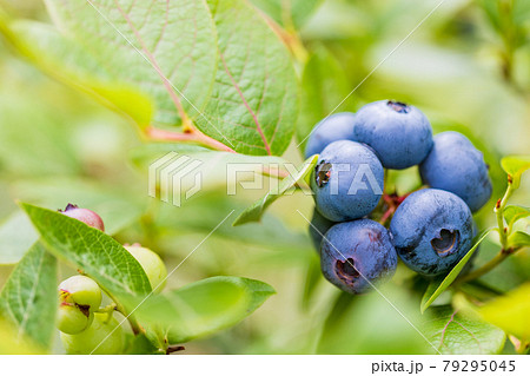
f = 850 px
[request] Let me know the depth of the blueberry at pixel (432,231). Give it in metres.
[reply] 0.15 meters from the camera.
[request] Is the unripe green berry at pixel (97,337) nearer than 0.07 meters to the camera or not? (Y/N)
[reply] N.
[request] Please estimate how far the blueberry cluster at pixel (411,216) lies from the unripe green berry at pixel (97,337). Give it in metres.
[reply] They're about 0.06 meters apart.
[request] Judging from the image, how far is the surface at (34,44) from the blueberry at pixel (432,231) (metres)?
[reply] Best guess: 0.07 meters.
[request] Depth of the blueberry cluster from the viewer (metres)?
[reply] Close to 0.15 meters.
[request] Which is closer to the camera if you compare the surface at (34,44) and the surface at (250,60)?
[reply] That's the surface at (34,44).
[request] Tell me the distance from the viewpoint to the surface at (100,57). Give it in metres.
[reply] Roughly 0.15 meters from the viewpoint.
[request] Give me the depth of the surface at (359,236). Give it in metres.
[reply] Roughly 0.15 meters from the viewpoint.
